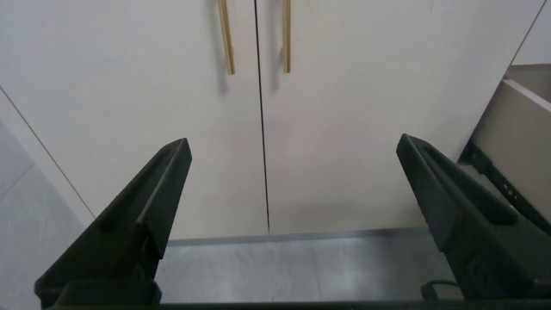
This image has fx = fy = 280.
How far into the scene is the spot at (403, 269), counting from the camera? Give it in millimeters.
784 mm

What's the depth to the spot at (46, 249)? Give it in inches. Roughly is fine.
21 in

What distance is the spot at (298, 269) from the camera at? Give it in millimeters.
793 mm

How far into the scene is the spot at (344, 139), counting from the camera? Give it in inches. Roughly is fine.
21 in

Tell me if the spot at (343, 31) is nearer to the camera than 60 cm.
yes

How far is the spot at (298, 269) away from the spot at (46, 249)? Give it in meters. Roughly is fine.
0.59 m

